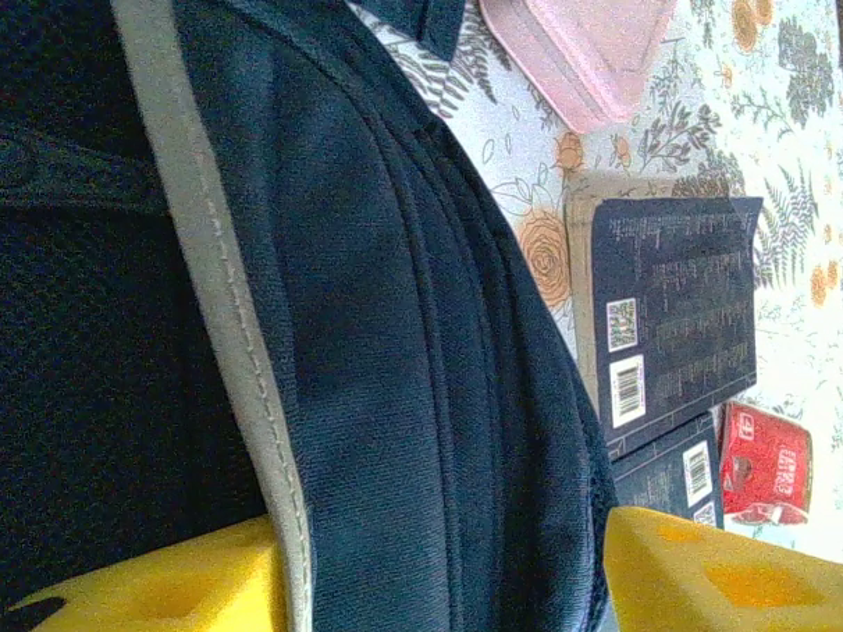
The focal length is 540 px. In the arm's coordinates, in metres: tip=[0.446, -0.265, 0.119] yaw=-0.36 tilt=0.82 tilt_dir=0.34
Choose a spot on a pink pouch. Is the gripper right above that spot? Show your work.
Pink pouch: at (586, 52)
Spot straight below the gripper: (262, 457)
Offset right in the picture ≈ 0.119 m
Offset up in the picture ≈ 0.154 m
Picture right, in the arm's axes = (cos(yaw), sin(yaw)) = (cos(-0.36), sin(-0.36)) = (0.936, -0.352)
Picture up, in the arm's axes = (-sin(yaw), cos(yaw)) = (0.352, 0.936)
Move = offset right × picture right + offset up × picture up = 0.119 × (0.936, -0.352) + 0.154 × (0.352, 0.936) = (0.166, 0.102) m
Target = tip + move = (0.446, -0.265) + (0.166, 0.102) = (0.612, -0.163) m
Length of the move = √(0.166² + 0.102²) = 0.195 m
Lined up (within 0.02 m)? 0.195 ≥ 0.02, so no
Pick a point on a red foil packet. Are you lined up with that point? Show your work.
Red foil packet: at (768, 451)
Spot straight below the gripper: (262, 457)
Offset right in the picture ≈ 0.371 m
Offset up in the picture ≈ -0.042 m
Picture right, in the arm's axes = (cos(yaw), sin(yaw)) = (cos(-0.36), sin(-0.36)) = (0.936, -0.352)
Picture up, in the arm's axes = (-sin(yaw), cos(yaw)) = (0.352, 0.936)
Move = offset right × picture right + offset up × picture up = 0.371 × (0.936, -0.352) + (-0.042) × (0.352, 0.936) = (0.332, -0.170) m
Target = tip + move = (0.446, -0.265) + (0.332, -0.170) = (0.778, -0.435) m
Length of the move = √(0.332² + (-0.170)²) = 0.373 m
Lined up (within 0.02 m)? 0.373 ≥ 0.02, so no
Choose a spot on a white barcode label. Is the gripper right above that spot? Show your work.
White barcode label: at (626, 372)
Spot straight below the gripper: (262, 457)
Offset right in the picture ≈ 0.184 m
Offset up in the picture ≈ 0.021 m
Picture right, in the arm's axes = (cos(yaw), sin(yaw)) = (cos(-0.36), sin(-0.36)) = (0.936, -0.352)
Picture up, in the arm's axes = (-sin(yaw), cos(yaw)) = (0.352, 0.936)
Move = offset right × picture right + offset up × picture up = 0.184 × (0.936, -0.352) + 0.021 × (0.352, 0.936) = (0.180, -0.045) m
Target = tip + move = (0.446, -0.265) + (0.180, -0.045) = (0.626, -0.310) m
Length of the move = √(0.180² + (-0.045)²) = 0.186 m
Lined up (within 0.02 m)? 0.186 ≥ 0.02, so no
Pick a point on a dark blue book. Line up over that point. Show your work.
Dark blue book: at (672, 270)
Spot straight below the gripper: (262, 457)
Offset right in the picture ≈ 0.223 m
Offset up in the picture ≈ 0.077 m
Picture right, in the arm's axes = (cos(yaw), sin(yaw)) = (cos(-0.36), sin(-0.36)) = (0.936, -0.352)
Picture up, in the arm's axes = (-sin(yaw), cos(yaw)) = (0.352, 0.936)
Move = offset right × picture right + offset up × picture up = 0.223 × (0.936, -0.352) + 0.077 × (0.352, 0.936) = (0.236, -0.006) m
Target = tip + move = (0.446, -0.265) + (0.236, -0.006) = (0.682, -0.271) m
Length of the move = √(0.236² + (-0.006)²) = 0.236 m
Already lined up (within 0.02 m)? 0.236 ≥ 0.02, so no
